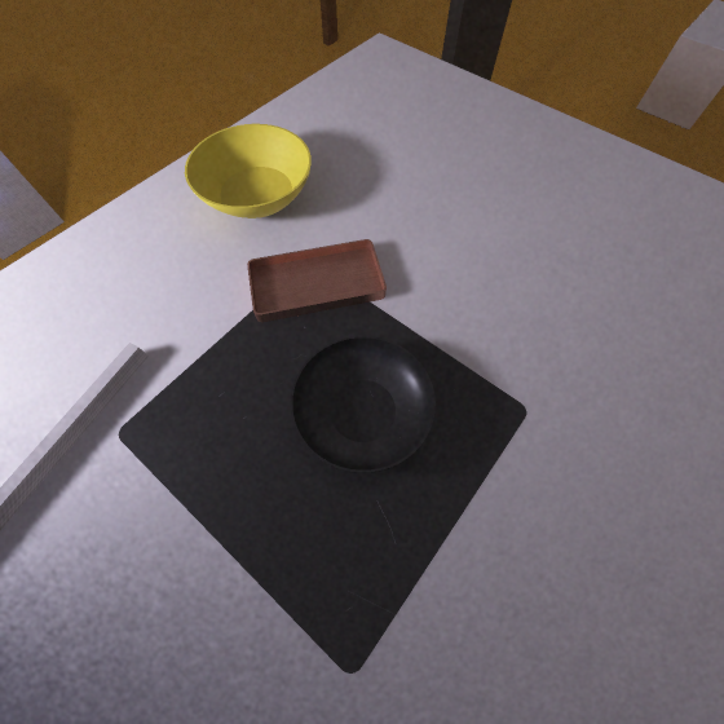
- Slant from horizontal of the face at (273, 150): 52°
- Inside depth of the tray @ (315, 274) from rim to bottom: 0.012 metres
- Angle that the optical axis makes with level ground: 64°
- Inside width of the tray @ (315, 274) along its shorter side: 0.070 metres
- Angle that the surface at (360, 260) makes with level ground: 0°
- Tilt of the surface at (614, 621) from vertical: 90°
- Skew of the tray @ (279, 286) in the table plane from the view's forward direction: 77°
